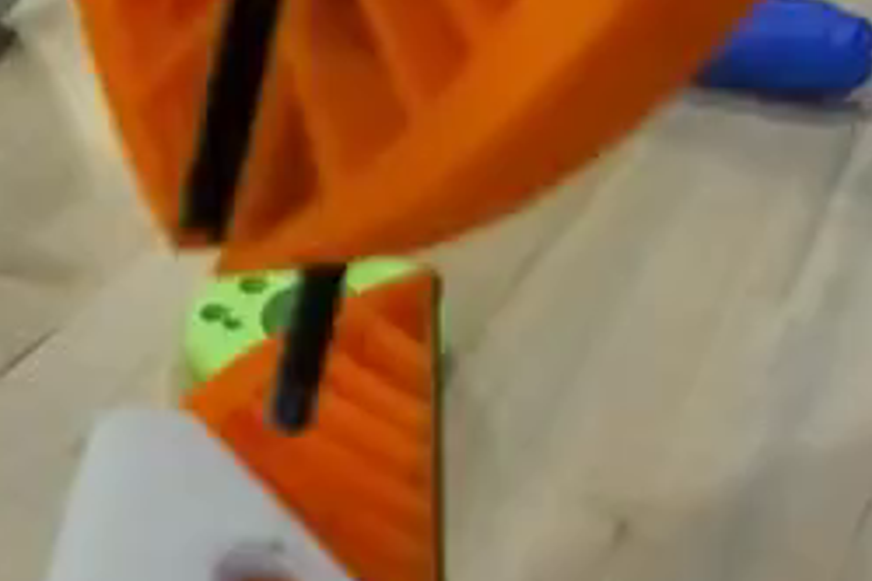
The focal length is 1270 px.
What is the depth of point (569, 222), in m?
0.507
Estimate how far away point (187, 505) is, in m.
0.116
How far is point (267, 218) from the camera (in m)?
0.130
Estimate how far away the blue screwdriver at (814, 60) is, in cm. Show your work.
Real span ≈ 4.3 cm
Opposite edges: (812, 99), (819, 2)
Span in the image = √((819 - 812)² + (99 - 2)²) = 97 px
Depth = focal length · real span / span in the image = 1270 · 4.3 / 97 = 56.3 cm
